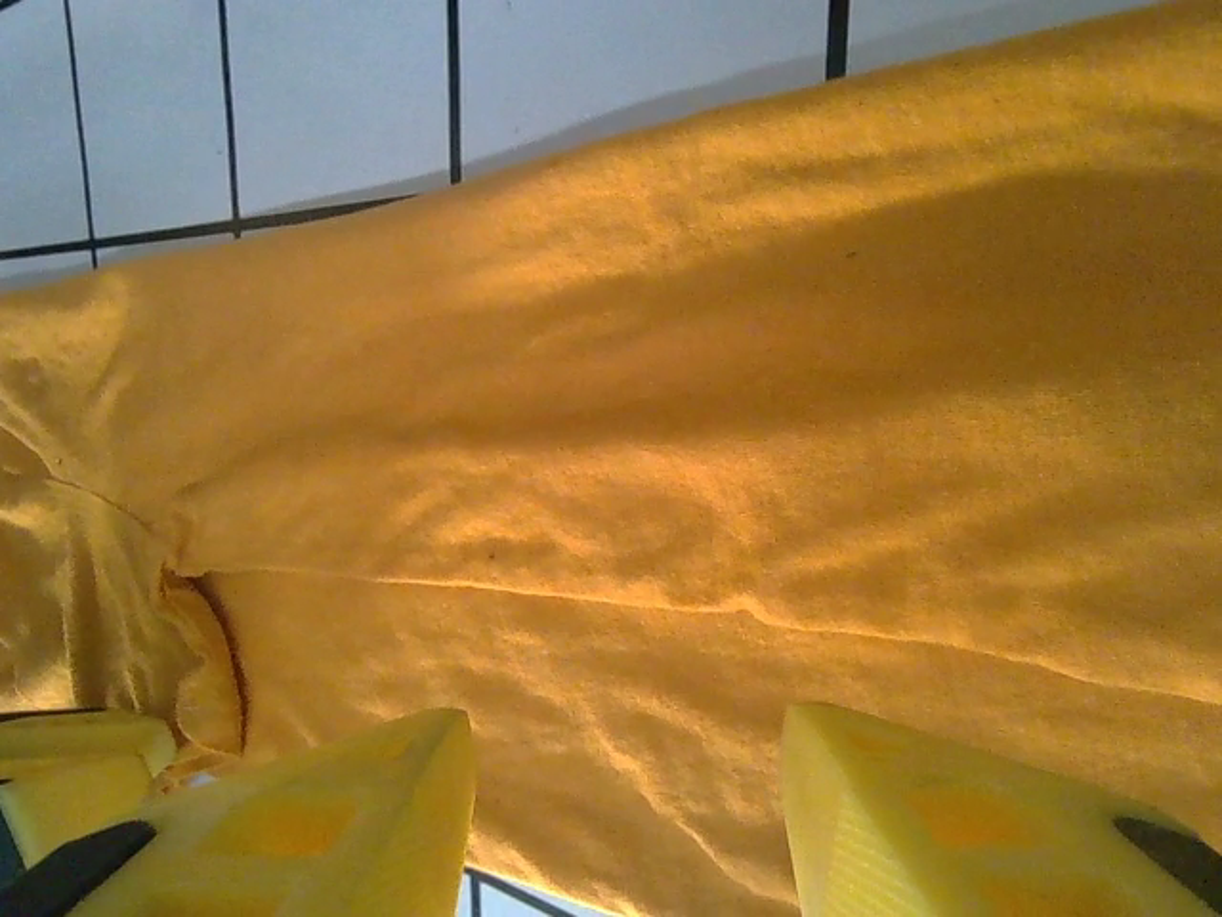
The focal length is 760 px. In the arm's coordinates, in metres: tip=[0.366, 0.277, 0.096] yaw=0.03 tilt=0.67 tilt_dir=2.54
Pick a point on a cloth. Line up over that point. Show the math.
Cloth: pixel (764, 383)
Spot straight below the gripper: (820, 601)
Gap right in the picture ≈ -0.012 m
Gap up in the picture ≈ 0.045 m
Picture right, in the arm's axes = (cos(yaw), sin(yaw)) = (cos(0.03), sin(0.03)) = (1.000, 0.030)
Picture up, in the arm's axes = (-sin(yaw), cos(yaw)) = (-0.030, 1.000)
Move = gap right × picture right + gap up × picture up = -0.012 × (1.000, 0.030) + 0.045 × (-0.030, 1.000) = (-0.013, 0.045) m
New position = tip + move = (0.366, 0.277) + (-0.013, 0.045) = (0.353, 0.322) m
Distance to move = √((-0.013)² + 0.045²) = 0.047 m
Lined up before the move (within 0.02 m)? 0.047 ≥ 0.02, so no
